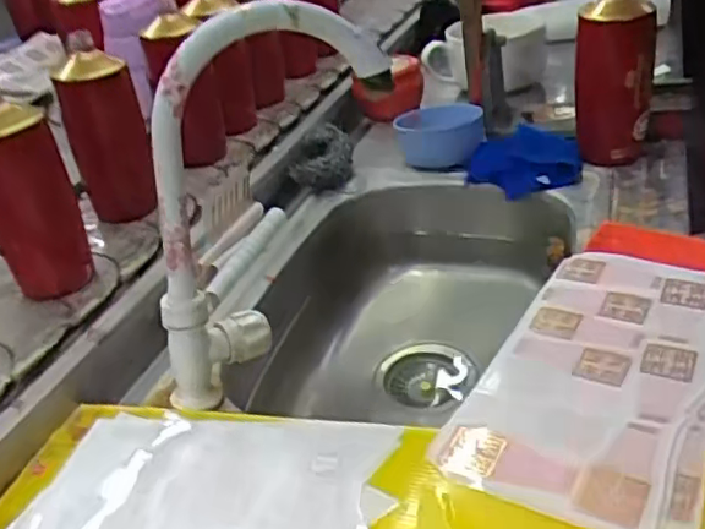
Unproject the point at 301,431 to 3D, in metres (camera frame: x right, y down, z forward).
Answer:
(-0.037, 0.121, 0.534)

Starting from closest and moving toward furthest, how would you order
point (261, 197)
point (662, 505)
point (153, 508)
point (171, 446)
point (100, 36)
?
point (662, 505), point (153, 508), point (171, 446), point (261, 197), point (100, 36)

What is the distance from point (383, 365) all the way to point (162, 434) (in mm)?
275

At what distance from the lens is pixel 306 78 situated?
46.46 inches

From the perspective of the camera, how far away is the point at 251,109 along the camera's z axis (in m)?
1.019

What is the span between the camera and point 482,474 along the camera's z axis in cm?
47.4

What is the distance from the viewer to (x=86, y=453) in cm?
55.7

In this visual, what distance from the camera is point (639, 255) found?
67.4cm

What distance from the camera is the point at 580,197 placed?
79.5cm

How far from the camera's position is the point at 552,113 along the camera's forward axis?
1013mm

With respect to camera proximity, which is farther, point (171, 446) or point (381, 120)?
point (381, 120)

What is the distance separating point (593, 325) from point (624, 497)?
0.601 ft

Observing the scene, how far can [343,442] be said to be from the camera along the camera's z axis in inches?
20.37

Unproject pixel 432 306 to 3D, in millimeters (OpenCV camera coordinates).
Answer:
(89, 47, 820)

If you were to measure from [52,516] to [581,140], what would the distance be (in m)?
0.658

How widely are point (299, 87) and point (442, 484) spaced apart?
86.2 centimetres

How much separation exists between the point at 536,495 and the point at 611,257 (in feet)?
0.943

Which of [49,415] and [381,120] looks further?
[381,120]

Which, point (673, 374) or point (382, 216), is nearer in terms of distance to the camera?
point (673, 374)

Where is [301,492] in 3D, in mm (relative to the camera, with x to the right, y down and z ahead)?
(-34, 151, 486)

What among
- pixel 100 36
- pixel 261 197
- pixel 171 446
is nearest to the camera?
pixel 171 446

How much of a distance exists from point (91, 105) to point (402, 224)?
15.18 inches

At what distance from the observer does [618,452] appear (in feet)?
1.541
